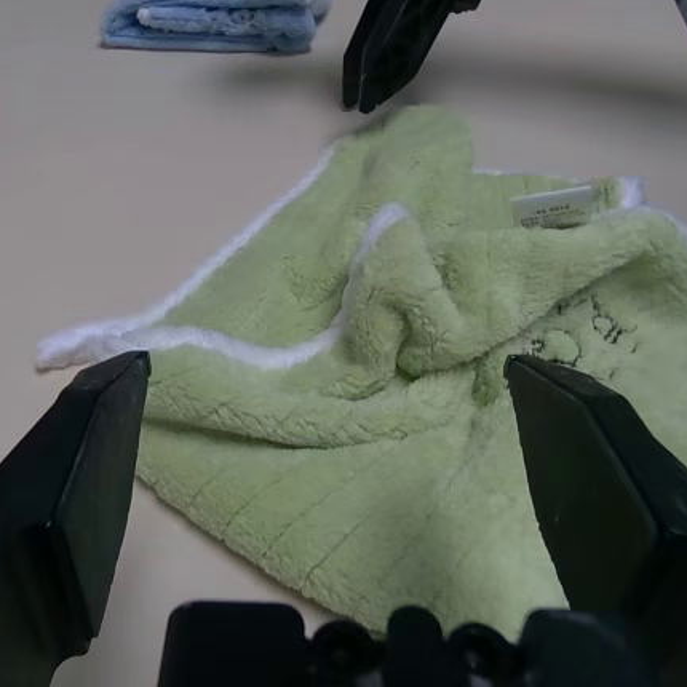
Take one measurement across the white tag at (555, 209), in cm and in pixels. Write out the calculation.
True size ≈ 2.8 cm
Edge pixels: (513, 217), (593, 203)
Size in the image = √((593 − 513)² + (217 − 203)²) = 81 px
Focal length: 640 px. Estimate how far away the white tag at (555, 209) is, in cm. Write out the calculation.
Depth = focal length × true size ÷ size in the image = 640 × 2.8 ÷ 81 = 22.1 cm
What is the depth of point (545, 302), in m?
0.220
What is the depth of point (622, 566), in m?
0.079
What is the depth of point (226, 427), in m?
0.208
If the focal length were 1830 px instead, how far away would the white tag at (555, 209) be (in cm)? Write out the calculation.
Depth = focal length × true size ÷ size in the image = 1830 × 2.8 ÷ 81 = 63.3 cm
